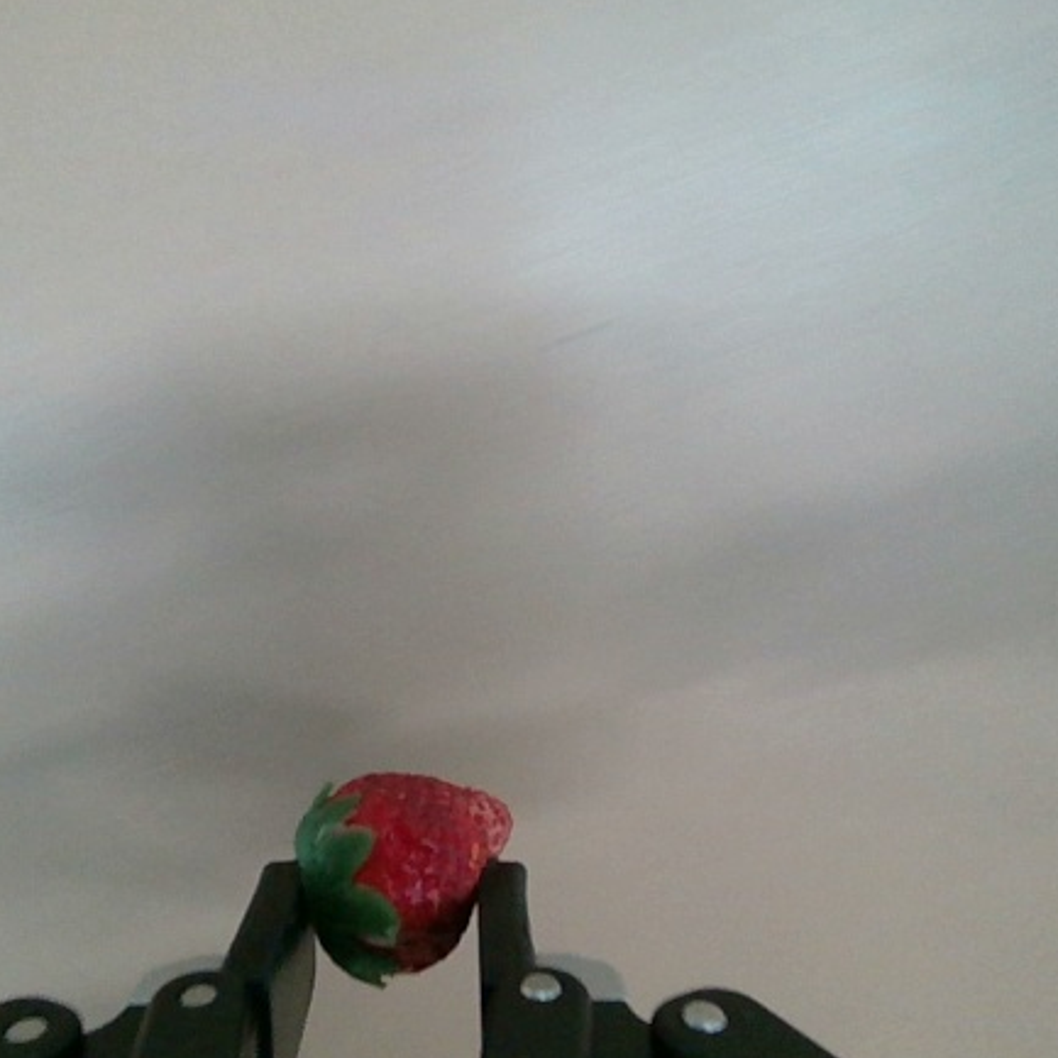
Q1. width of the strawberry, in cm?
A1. 3.1 centimeters

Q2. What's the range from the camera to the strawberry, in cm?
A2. 14.2 centimeters

